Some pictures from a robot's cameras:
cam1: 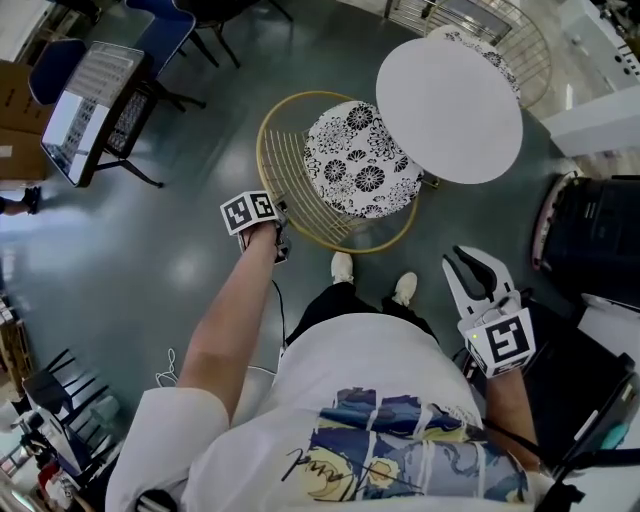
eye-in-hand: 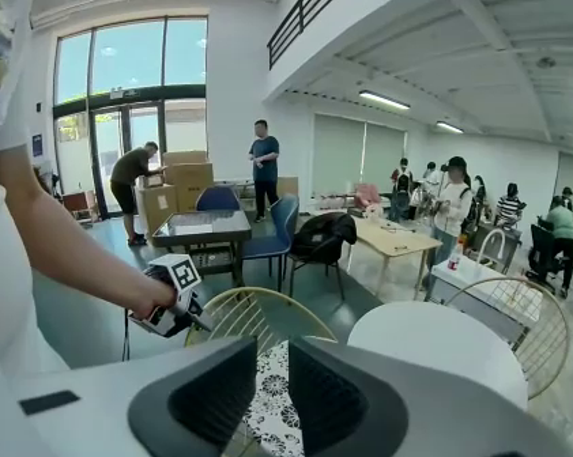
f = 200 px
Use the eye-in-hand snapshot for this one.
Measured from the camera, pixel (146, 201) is 2.48 m away.
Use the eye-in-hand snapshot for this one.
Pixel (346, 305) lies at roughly 1.65 m from the camera.
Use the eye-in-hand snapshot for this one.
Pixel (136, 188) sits 2.59 m from the camera.
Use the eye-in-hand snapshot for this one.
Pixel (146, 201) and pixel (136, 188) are 0.36 m apart.
